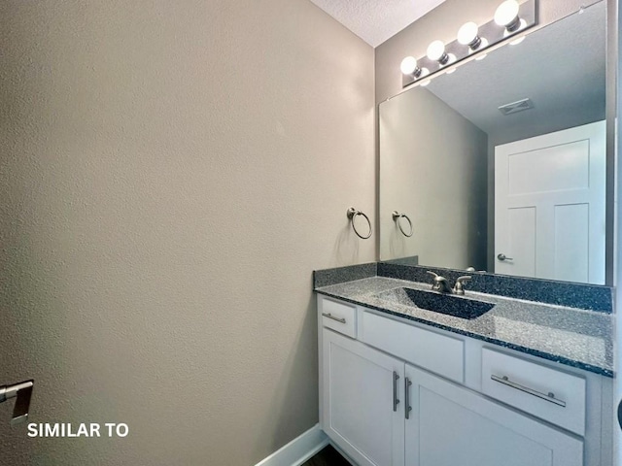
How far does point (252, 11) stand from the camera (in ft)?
3.73

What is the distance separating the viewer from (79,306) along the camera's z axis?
0.79 m

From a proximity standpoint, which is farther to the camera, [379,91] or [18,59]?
[379,91]

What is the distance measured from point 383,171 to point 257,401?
1.53 meters

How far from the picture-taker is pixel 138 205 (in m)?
0.88

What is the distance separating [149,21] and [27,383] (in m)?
1.20

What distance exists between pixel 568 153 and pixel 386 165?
2.88 feet

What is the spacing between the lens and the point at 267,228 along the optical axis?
120 centimetres

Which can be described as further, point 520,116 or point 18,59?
point 520,116

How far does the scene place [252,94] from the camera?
114cm

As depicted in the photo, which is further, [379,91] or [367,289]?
[379,91]

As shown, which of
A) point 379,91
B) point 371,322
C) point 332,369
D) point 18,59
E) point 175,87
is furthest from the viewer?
point 379,91

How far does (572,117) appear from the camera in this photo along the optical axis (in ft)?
3.39

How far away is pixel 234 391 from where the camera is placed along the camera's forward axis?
1.11m

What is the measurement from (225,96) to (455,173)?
127 cm

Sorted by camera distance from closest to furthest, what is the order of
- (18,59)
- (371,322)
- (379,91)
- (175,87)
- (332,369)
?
(18,59), (175,87), (371,322), (332,369), (379,91)

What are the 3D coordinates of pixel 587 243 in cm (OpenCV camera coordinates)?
(112, 4, 100)

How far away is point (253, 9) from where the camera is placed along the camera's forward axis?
1139mm

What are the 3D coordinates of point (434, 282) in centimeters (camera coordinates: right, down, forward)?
(66, 27, 132)

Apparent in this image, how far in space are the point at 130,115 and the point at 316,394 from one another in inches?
62.3

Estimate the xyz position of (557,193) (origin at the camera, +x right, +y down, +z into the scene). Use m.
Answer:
(1.07, -0.17, 1.08)

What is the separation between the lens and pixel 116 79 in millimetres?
834

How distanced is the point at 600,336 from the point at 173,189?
1513 mm
